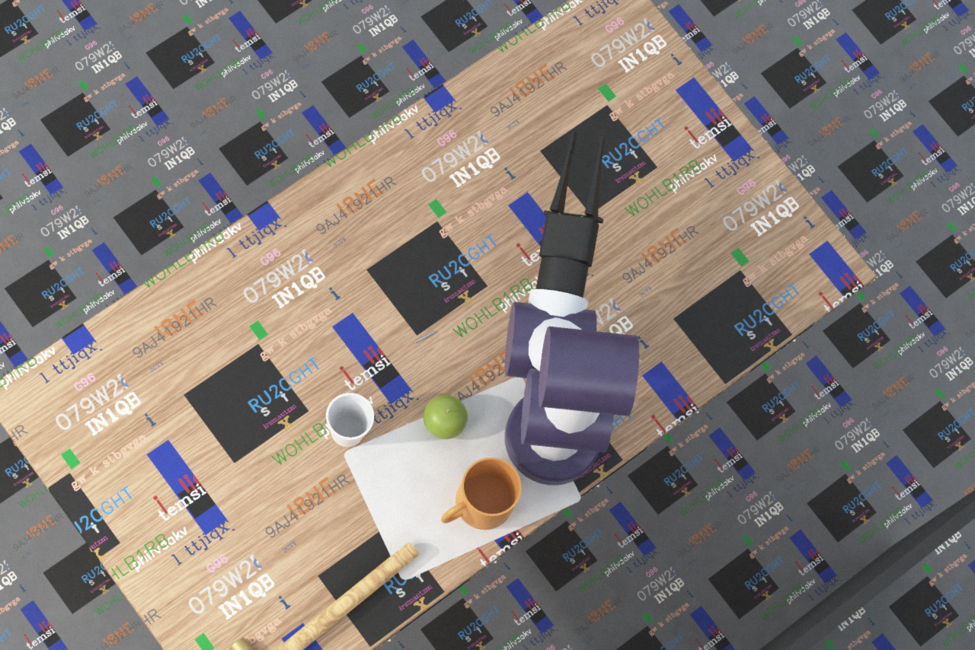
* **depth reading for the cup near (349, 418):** 10.5 feet
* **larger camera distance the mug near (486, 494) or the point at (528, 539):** the point at (528, 539)
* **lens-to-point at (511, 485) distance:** 10.4 feet
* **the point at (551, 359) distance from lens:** 9.3 feet
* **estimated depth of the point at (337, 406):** 10.4 feet
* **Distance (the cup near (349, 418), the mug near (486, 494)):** 0.8 feet
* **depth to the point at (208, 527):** 10.3 feet
